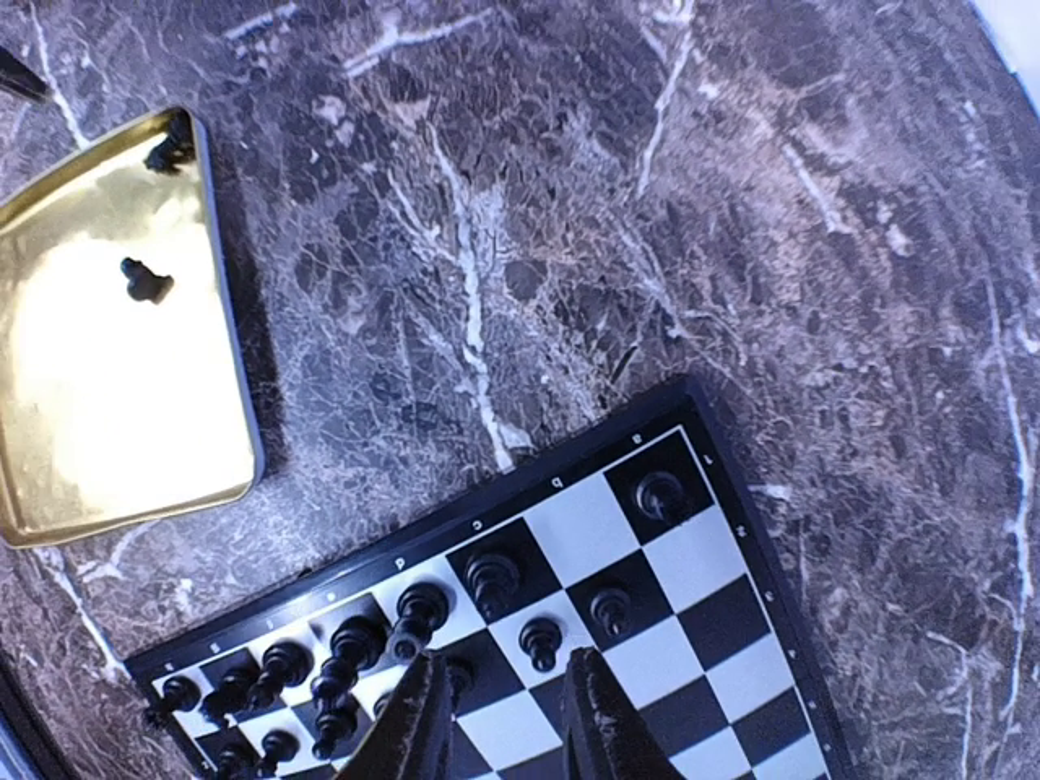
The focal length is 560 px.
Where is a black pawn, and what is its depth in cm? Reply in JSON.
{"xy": [424, 602], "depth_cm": 18.4}
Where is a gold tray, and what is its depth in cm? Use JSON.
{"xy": [127, 423], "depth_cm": 20.9}
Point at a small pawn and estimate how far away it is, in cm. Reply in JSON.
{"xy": [182, 694], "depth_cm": 18.9}
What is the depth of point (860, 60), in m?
0.20
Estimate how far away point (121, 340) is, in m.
0.21
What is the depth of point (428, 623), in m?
0.18
